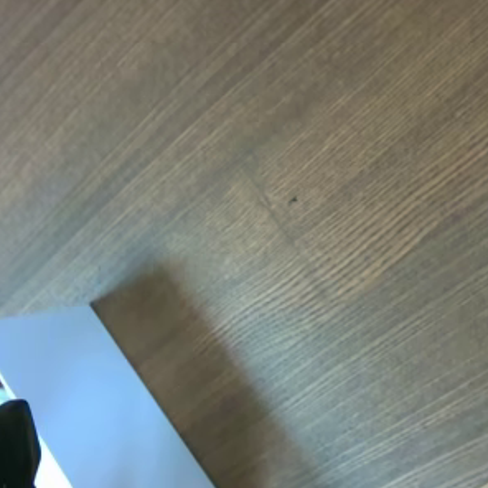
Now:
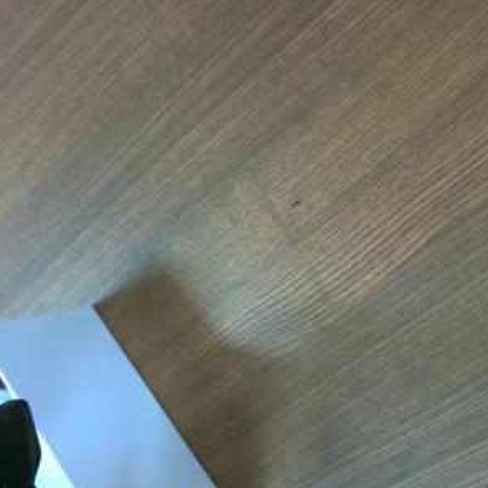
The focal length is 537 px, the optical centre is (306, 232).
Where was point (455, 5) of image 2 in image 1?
[451, 2]
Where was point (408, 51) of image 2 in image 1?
[403, 49]
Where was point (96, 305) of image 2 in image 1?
[93, 303]
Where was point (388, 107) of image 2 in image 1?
[384, 105]
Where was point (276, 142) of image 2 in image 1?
[272, 139]
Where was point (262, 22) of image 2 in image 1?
[259, 19]
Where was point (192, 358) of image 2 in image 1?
[189, 355]
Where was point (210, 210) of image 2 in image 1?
[206, 207]
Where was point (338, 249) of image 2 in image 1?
[335, 246]
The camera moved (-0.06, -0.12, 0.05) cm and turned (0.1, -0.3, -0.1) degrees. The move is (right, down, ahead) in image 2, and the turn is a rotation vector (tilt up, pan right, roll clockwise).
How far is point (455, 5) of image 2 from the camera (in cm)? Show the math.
Match in image 1: (451, 2)
Lens distortion: small
With the camera's turn undone = (451, 2) rotated by (-0.1, 0.3, 0.1) degrees = (454, 3)
Parallax in y = 3 - 5 = -2 px, too small to triangulate
Depth by eye: about 28.9 cm
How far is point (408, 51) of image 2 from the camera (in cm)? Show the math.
Match in image 1: (403, 49)
Lens distortion: small
With the camera's turn undone = (403, 49) rotated by (-0.1, 0.3, 0.1) degrees = (406, 50)
Parallax in x = 406 - 408 = -2 px, too small to triangulate
Depth by eye: about 29.7 cm
